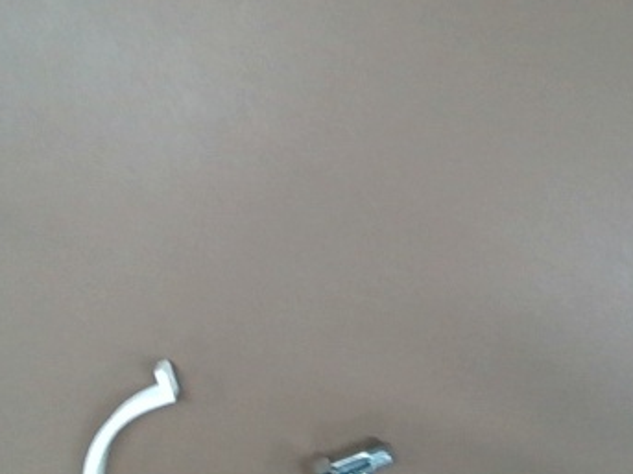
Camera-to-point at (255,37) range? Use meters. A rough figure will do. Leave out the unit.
0.55
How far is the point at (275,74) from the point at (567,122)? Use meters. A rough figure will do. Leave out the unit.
0.23
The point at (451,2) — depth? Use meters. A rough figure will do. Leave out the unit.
0.54
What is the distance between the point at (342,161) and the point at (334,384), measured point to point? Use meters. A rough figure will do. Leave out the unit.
0.17
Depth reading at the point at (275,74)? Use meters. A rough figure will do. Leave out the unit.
0.55
